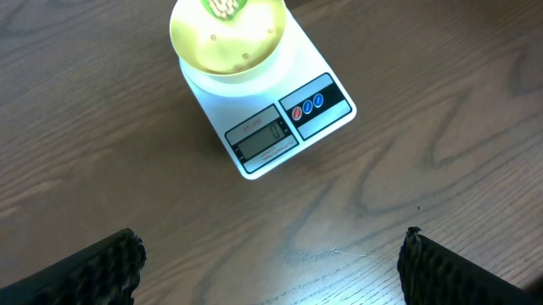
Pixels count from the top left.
### Give the depth of the scale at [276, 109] relative to the camera. In mm, please. Digits only.
315

### aim check on the display, tolerance 30 mm
No

### Compute the lateral displacement of the scale from the center of the fingertips. In mm, please. Digits only. Positive means right.
+3

